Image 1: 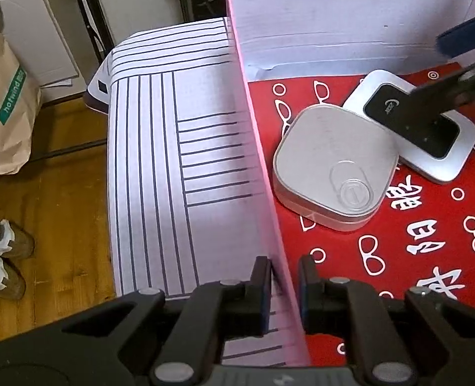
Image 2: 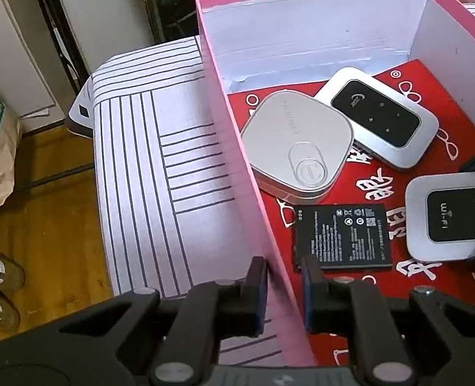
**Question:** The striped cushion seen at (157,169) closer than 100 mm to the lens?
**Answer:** No.

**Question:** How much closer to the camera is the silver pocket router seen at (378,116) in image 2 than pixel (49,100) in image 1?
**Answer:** 934 mm.

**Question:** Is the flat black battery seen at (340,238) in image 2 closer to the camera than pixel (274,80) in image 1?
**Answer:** Yes.

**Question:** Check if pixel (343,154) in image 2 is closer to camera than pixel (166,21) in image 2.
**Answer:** Yes.

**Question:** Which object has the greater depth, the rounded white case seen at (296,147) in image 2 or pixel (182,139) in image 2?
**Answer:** Pixel (182,139) in image 2.

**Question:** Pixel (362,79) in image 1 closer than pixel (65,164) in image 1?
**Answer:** Yes.

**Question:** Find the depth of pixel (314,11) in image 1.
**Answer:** About 242 mm.

